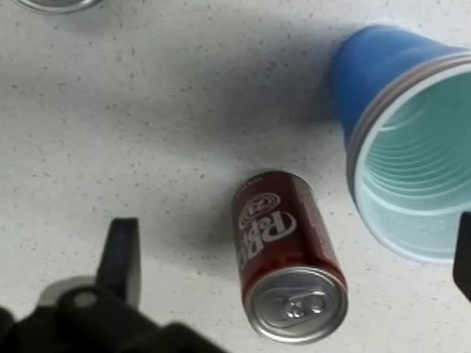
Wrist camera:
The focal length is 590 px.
<question>What's the dark red can located at 291,276's width? In millimeters, please. Use a full sentence.</question>
<answer>The breadth of the dark red can located at 291,276 is about 54 mm.</answer>
<question>Depth estimate for the cup located at 460,121, please. In millimeters, please. Use a full sentence.</question>
<answer>The cup located at 460,121 sits 308 mm from the camera.</answer>
<question>Tell me the distance from the viewpoint to the dark red can located at 291,276. In millimeters, please. Use a full sentence.</question>
<answer>Seen from the camera, the dark red can located at 291,276 lies at a depth of 308 mm.</answer>
